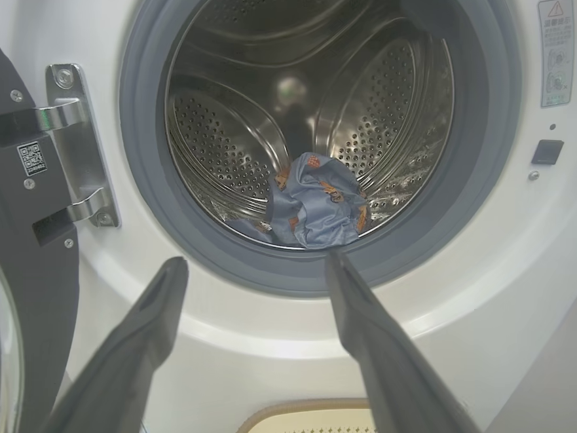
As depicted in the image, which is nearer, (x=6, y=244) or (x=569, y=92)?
(x=6, y=244)

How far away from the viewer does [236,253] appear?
0.35 m

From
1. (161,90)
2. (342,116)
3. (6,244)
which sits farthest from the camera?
(342,116)

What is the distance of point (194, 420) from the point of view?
433 millimetres

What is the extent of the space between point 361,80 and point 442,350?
45.2 centimetres

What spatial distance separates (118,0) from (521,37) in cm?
30.1

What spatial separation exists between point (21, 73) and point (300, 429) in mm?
493

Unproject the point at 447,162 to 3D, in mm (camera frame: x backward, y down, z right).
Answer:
(-345, -55, 161)

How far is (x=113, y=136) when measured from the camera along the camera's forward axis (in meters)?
0.27

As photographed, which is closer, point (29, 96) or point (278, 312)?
point (29, 96)

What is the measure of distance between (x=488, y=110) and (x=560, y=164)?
0.313 ft

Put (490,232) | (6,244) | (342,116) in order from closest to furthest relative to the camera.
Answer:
(6,244) → (490,232) → (342,116)

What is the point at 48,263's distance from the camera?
0.739 ft

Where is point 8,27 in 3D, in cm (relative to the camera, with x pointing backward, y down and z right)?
(-20.5, -13.1, -19.3)

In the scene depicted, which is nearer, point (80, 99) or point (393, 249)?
point (80, 99)

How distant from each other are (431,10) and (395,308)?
29.5 cm

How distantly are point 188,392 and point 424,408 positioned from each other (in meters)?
0.42

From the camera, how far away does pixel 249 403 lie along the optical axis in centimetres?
41.9

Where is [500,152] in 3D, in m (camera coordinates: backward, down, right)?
(-0.298, -0.056, 0.185)

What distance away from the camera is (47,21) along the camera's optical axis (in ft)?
0.72

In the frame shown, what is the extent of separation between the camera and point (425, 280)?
36.5cm

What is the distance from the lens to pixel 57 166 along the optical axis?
226 mm

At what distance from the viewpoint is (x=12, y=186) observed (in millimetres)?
195
